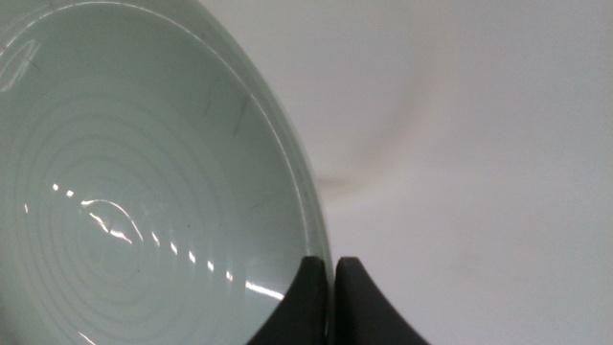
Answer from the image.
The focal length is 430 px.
Q: What's the distance to the green bowl near (145,211) from the camera position? (in centimeters)
A: 14.4
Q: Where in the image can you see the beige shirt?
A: Beige shirt not visible
Q: I'm checking: the spot at pixel (348,284) further than 7cm from the camera? Reply YES or NO.
A: YES
